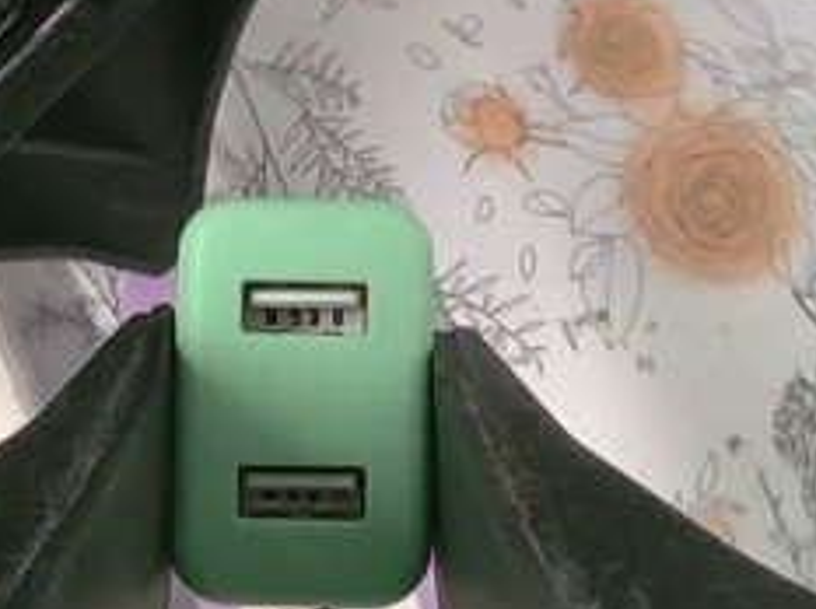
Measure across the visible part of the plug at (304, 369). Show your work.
Physical span ≈ 3.9 cm
Opposite edges: (304, 201), (304, 603)
Span in pixels = 603 − 201 = 402 px
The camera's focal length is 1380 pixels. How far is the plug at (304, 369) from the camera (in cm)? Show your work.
Depth = focal length × physical span ÷ span in pixels = 1380 × 3.9 ÷ 402 = 13.4 cm
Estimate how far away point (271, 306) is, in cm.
13.5
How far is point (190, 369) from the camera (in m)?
0.134
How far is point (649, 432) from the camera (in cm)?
30.7
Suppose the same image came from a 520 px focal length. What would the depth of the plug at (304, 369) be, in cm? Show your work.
Depth = focal length × physical span ÷ span in pixels = 520 × 3.9 ÷ 402 = 5.0 cm
